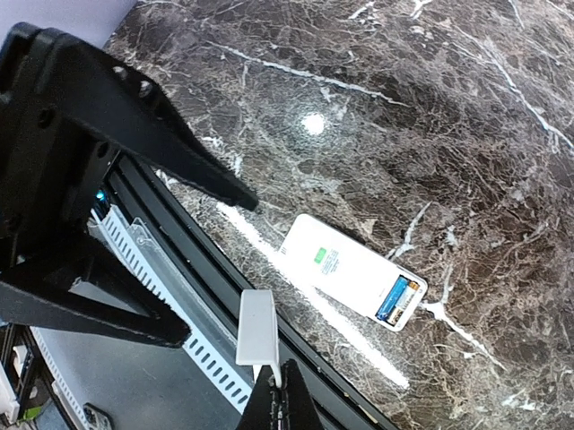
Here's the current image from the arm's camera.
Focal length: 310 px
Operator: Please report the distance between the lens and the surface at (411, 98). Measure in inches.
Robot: 10.7 inches.
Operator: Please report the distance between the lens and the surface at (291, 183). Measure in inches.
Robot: 12.2 inches.
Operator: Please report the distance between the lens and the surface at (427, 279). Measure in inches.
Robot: 10.0 inches.
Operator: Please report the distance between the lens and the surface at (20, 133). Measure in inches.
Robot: 2.6 inches.
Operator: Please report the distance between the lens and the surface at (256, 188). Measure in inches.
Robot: 12.7 inches.
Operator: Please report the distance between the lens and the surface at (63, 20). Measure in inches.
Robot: 15.6 inches.
